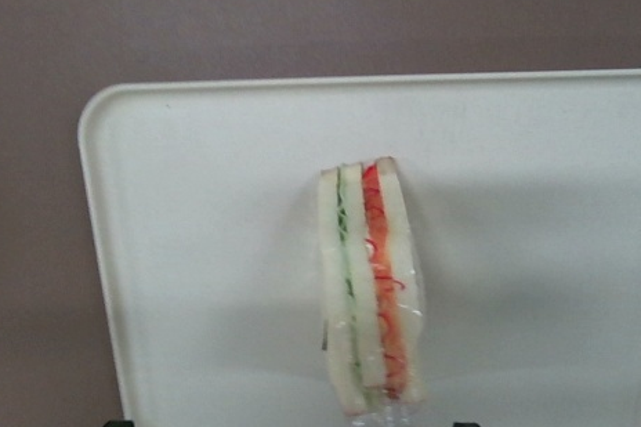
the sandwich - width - 5 cm
